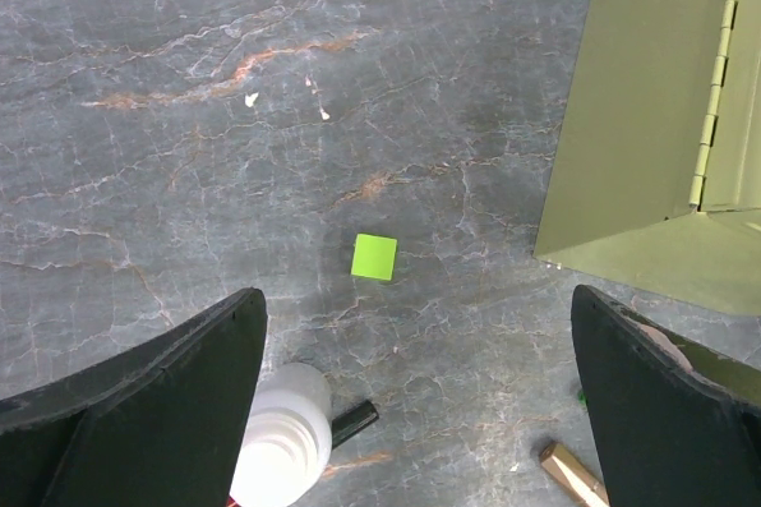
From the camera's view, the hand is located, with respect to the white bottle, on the right.
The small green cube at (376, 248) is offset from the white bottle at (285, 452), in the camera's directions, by 2.0 cm to the right, 6.7 cm up and 13.9 cm forward.
